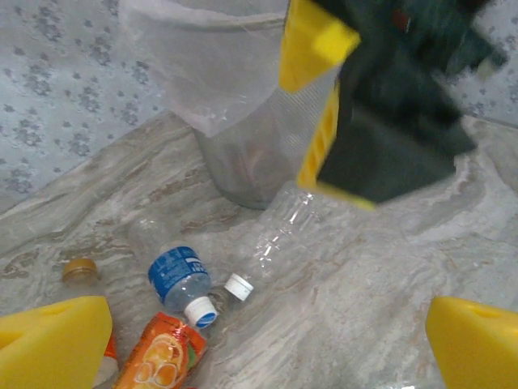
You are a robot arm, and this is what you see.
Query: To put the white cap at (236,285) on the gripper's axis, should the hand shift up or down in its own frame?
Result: down
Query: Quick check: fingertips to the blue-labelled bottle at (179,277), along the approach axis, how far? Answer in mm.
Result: 208 mm
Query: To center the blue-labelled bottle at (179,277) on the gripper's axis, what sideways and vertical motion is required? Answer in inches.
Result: left 4 in, then down 6 in
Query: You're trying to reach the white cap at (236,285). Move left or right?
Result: left
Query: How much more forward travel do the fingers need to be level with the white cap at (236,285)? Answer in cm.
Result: 22 cm
